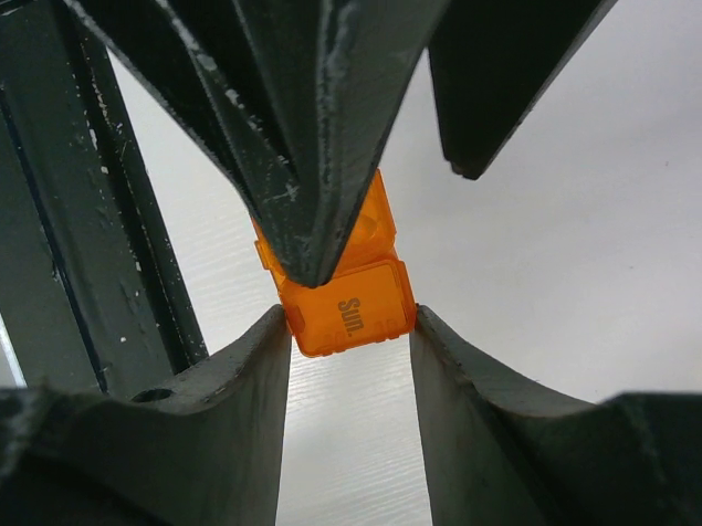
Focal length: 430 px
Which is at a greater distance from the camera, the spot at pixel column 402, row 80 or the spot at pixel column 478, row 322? the spot at pixel column 478, row 322
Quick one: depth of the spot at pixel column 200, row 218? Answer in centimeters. approx. 32.4 centimetres
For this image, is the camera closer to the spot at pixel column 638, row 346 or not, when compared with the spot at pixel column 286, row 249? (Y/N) N
